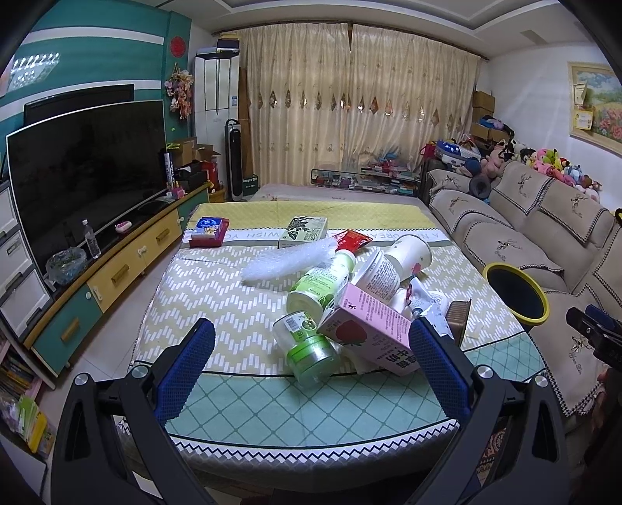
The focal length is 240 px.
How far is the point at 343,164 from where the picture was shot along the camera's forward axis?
2.98 metres

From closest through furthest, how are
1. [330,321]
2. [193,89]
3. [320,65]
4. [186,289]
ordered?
1. [330,321]
2. [186,289]
3. [193,89]
4. [320,65]

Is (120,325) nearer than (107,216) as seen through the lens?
Yes

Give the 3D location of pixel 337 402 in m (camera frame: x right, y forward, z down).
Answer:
(0.031, 0.223, 0.158)

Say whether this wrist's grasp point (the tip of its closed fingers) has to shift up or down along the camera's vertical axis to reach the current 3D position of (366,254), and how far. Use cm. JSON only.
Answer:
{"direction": "up", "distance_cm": 4.0}

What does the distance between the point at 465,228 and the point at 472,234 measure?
5.22 inches

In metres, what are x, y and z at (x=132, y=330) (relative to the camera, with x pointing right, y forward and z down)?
(-1.042, 1.087, 0.435)

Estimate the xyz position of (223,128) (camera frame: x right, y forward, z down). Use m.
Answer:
(-0.987, 2.357, -1.486)

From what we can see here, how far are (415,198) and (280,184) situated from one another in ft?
5.44

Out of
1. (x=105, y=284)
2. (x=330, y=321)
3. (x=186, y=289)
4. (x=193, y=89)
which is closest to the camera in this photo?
(x=330, y=321)

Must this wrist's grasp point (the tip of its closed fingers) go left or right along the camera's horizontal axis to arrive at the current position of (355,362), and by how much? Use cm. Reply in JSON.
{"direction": "right", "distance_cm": 5.4}

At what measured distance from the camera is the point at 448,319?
0.810ft

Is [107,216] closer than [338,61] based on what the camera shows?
Yes

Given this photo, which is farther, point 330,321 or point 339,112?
point 339,112

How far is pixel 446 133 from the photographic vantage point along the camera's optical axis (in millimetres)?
2441

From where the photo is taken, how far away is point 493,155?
1.86 meters

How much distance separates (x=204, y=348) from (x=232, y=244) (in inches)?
16.20

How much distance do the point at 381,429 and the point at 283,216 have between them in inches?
20.23

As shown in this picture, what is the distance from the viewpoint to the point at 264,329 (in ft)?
1.01

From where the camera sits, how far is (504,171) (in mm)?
1663

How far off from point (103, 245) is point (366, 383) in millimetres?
1664

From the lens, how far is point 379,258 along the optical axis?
0.31m

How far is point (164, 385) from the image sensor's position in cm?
6.1

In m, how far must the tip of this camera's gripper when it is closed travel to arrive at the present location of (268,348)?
0.18

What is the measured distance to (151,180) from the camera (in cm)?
170.7

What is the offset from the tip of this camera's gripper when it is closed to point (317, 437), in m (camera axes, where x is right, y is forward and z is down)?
(0.009, 0.058, 0.145)

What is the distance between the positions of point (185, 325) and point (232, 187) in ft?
8.45
